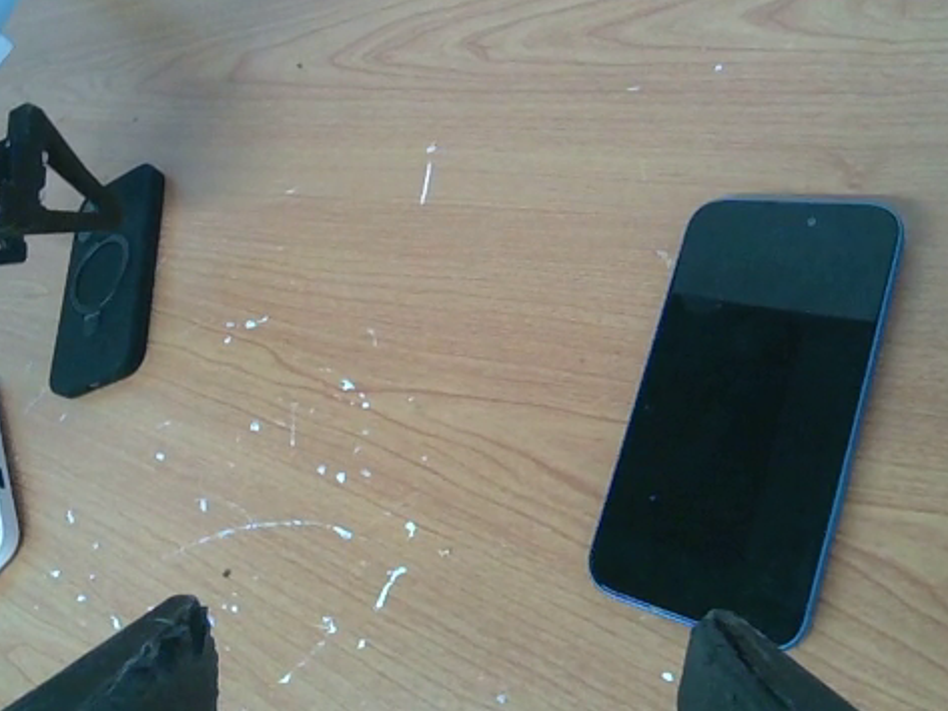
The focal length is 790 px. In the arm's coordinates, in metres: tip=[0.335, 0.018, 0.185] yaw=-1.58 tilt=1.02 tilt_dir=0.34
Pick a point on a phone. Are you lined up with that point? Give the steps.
Phone: pixel (730, 479)
Where the gripper would land if lowered straight down: (748, 696)
Offset right in the image ≈ 0.006 m, after correcting for the viewing angle (in raw pixels, the point is left of the landing spot)
Offset up in the image ≈ 0.065 m
Image right, in the arm's axes = (cos(yaw), sin(yaw)) = (cos(-1.58), sin(-1.58)) = (-0.009, -1.000)
Image up, in the arm's axes = (-sin(yaw), cos(yaw)) = (1.000, -0.009)
Move = offset right × image right + offset up × image up = 0.006 × (-0.009, -1.000) + 0.065 × (1.000, -0.009) = (0.065, -0.007) m
New position = tip + move = (0.335, 0.018) + (0.065, -0.007) = (0.400, 0.011) m
Length of the move = √(0.065² + (-0.007)²) = 0.065 m
Lined up (within 0.02 m)? 0.065 ≥ 0.02, so no
